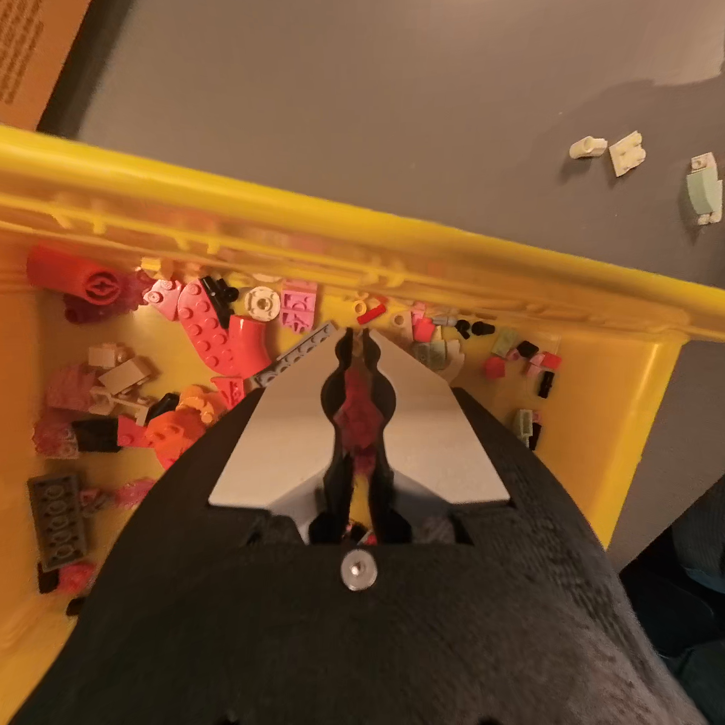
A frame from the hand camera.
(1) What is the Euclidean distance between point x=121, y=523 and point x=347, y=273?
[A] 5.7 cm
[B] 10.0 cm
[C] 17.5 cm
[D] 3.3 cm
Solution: [C] 17.5 cm
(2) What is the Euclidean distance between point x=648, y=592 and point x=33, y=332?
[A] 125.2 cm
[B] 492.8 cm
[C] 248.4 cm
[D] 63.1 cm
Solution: [D] 63.1 cm
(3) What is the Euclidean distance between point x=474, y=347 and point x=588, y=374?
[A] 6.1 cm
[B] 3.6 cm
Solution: [A] 6.1 cm
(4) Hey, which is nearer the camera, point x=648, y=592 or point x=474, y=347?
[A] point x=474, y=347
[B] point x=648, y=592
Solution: [A] point x=474, y=347
